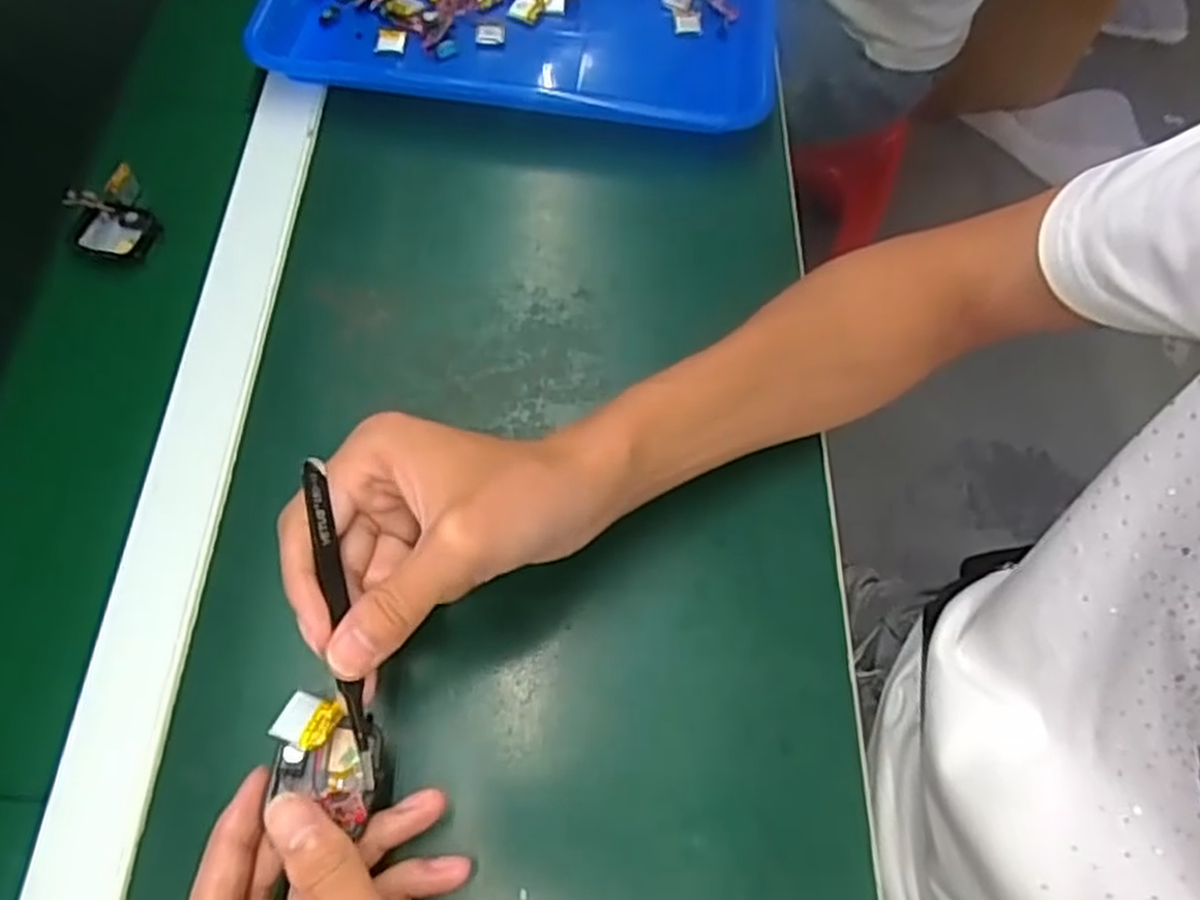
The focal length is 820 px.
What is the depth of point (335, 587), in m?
0.299
